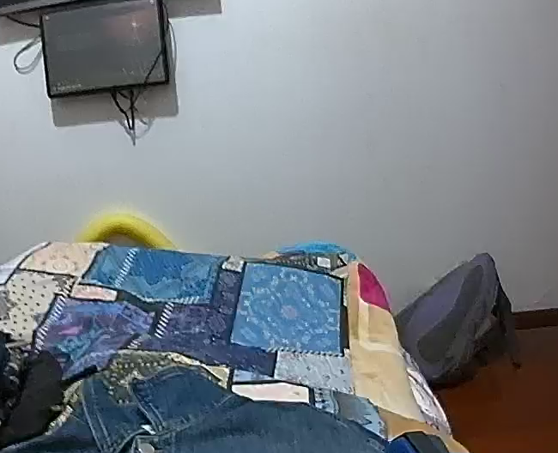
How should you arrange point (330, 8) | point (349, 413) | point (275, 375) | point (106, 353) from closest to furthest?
point (349, 413)
point (106, 353)
point (275, 375)
point (330, 8)

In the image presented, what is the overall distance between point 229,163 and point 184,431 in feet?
4.242

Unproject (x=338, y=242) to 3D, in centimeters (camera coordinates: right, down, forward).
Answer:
(20.8, 5.2, 183.3)

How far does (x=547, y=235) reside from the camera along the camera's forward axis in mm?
1937

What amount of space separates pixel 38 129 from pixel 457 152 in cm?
144.2

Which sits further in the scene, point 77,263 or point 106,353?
point 77,263

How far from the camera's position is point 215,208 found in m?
1.754

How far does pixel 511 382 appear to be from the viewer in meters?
1.640

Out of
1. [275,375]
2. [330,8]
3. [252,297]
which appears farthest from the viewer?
[330,8]

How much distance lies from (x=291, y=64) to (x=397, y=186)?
540mm

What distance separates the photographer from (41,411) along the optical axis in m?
0.561

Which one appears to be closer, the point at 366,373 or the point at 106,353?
the point at 106,353

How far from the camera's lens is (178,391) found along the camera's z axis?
0.540m

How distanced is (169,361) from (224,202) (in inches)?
44.70

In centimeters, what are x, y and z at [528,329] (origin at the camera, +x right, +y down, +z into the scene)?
(106.3, 38.4, 201.7)

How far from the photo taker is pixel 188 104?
1659 mm

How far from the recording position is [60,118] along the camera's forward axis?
1.612 m

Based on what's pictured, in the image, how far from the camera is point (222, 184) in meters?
1.737

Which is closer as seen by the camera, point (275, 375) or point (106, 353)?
point (106, 353)

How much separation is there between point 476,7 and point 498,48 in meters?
0.162

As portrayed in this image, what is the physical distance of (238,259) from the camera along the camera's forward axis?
40.59 inches

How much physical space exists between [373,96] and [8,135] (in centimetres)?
123.0

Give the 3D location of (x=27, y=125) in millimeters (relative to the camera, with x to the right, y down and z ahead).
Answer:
(-817, -356, 1598)
